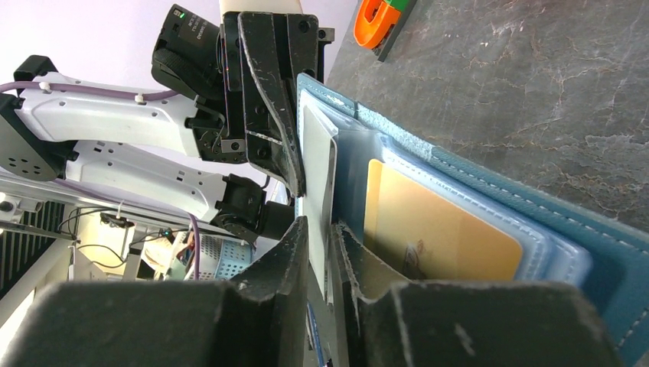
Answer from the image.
Say the tan-gold card @ (x=437, y=230) is blown rightward. Does it drift toward the edge or the middle of the image?
Answer: the edge
If you crop this photo a little at a time from the bottom edge, which of the thin silvery-grey card @ (x=317, y=164) or the tan-gold card @ (x=437, y=230) gets cut off first?
Answer: the tan-gold card
Going left to right through the image, is the tan-gold card @ (x=437, y=230) the first of the tan-gold card @ (x=437, y=230) and the thin silvery-grey card @ (x=317, y=164) you would count?
Answer: no
If the lens is focused on the tan-gold card @ (x=437, y=230), should I tell the photographer to turn the focus nearer or farther to sharpen the thin silvery-grey card @ (x=317, y=164)?
Answer: farther
Suppose a lens blur is added that grows stronger with distance from the camera. Which of the thin silvery-grey card @ (x=317, y=164) or the tan-gold card @ (x=437, y=230) would be more blurred?
Answer: the thin silvery-grey card
